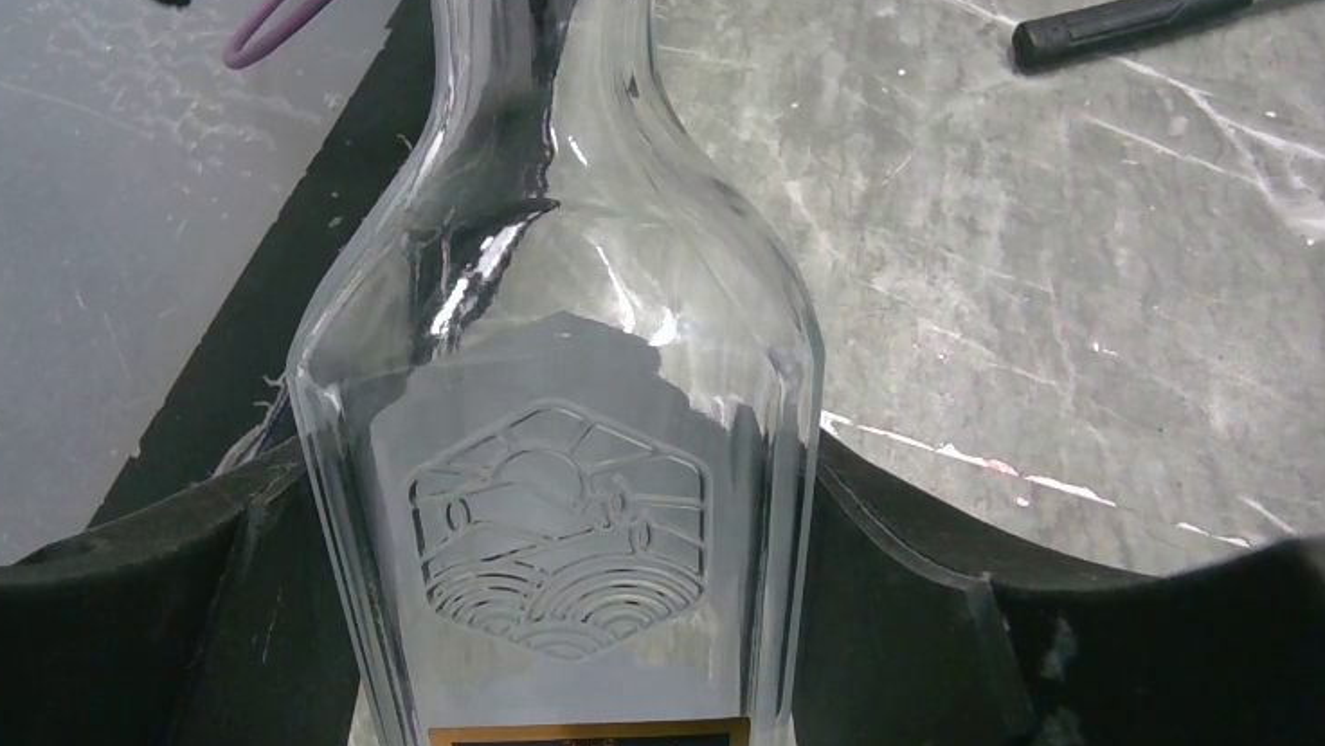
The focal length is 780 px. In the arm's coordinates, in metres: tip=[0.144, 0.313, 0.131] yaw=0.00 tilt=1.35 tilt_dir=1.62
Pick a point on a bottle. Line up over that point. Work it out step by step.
Bottle: at (553, 375)
Going straight down, the gripper lands at: (578, 415)
Gap right in the image ≈ 0.014 m (measured parallel to the ground, though from here the point appears left of the landing spot)
Gap up in the image ≈ -0.019 m (measured parallel to the ground, though from here the point appears above the landing spot)
Image right, in the arm's axes = (cos(yaw), sin(yaw)) = (cos(0.00), sin(0.00)) = (1.000, 0.000)
Image up, in the arm's axes = (-sin(yaw), cos(yaw)) = (0.000, 1.000)
Move = gap right · image right + gap up · image up = 0.014 · (1.000, 0.000) + (-0.019) · (0.000, 1.000) = (0.014, -0.019) m
Target = tip + move = (0.144, 0.313) + (0.014, -0.019) = (0.158, 0.294) m
Length of the move = √(0.014² + (-0.019)²) = 0.024 m
Already lined up (within 0.02 m)? 0.024 ≥ 0.02, so no
